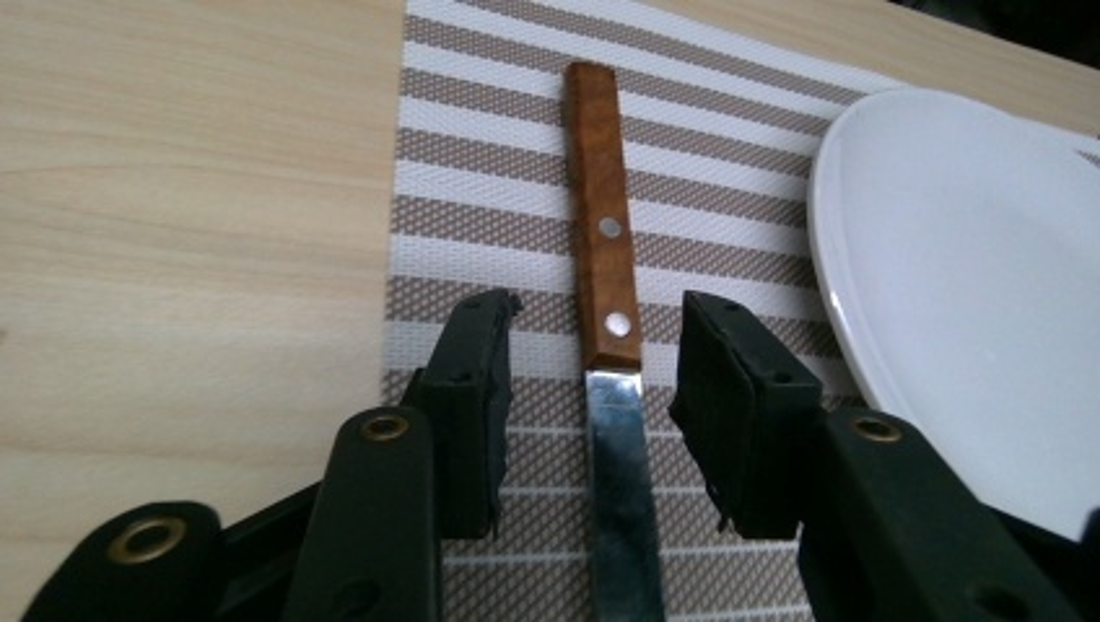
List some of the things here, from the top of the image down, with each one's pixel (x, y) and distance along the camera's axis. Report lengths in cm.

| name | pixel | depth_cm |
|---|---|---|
| striped placemat | [722, 130] | 19.2 |
| white plate | [956, 242] | 19.6 |
| knife with wooden handle | [626, 568] | 11.0 |

